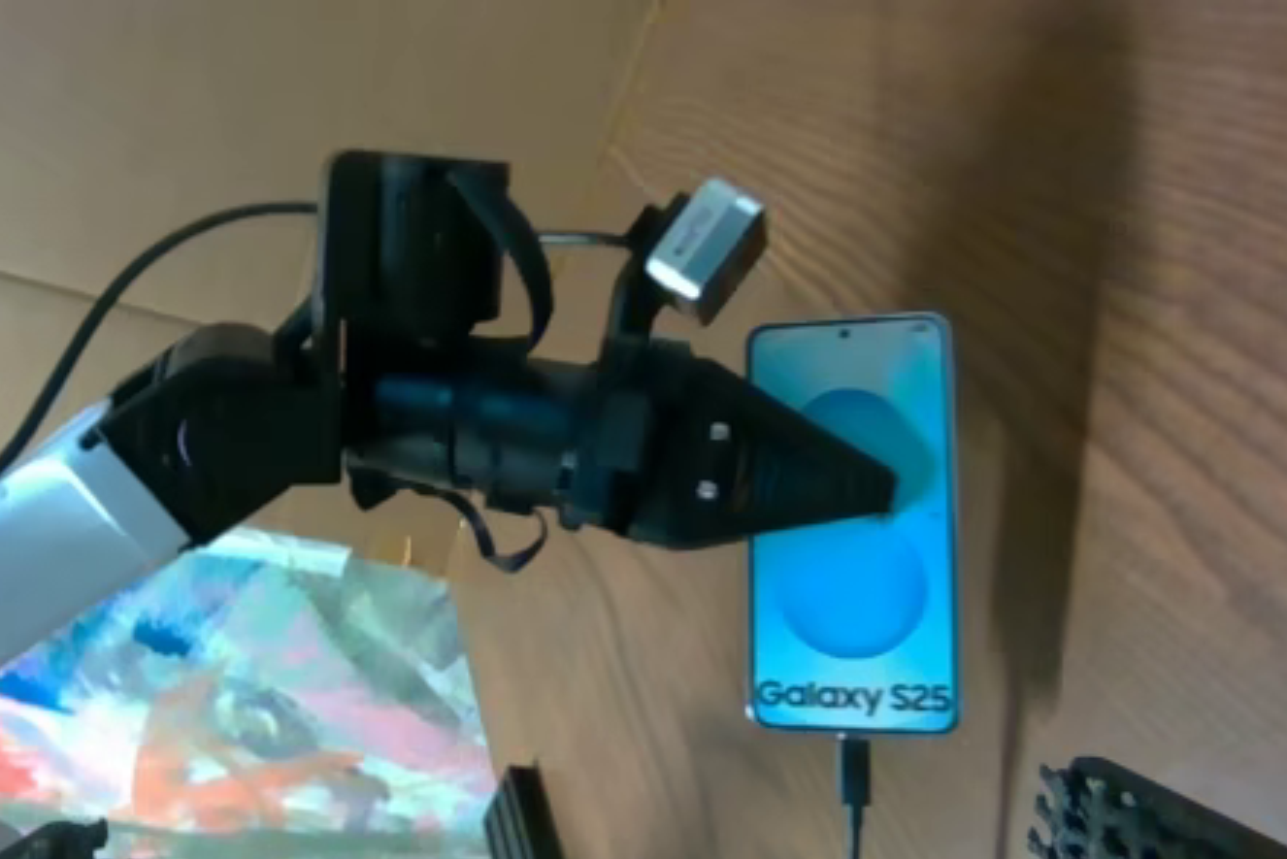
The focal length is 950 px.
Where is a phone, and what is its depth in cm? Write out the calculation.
Pixel: (851, 578)
Edge pixels: (854, 321), (854, 732)
Size in pixels = 732 − 321 = 411 px
Physical size ≈ 13.7 cm
Depth = focal length × physical size / size in pixels = 950 × 13.7 / 411 = 31.7 cm
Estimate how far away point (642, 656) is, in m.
0.577
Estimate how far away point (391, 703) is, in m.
1.131
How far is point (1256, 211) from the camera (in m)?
0.282
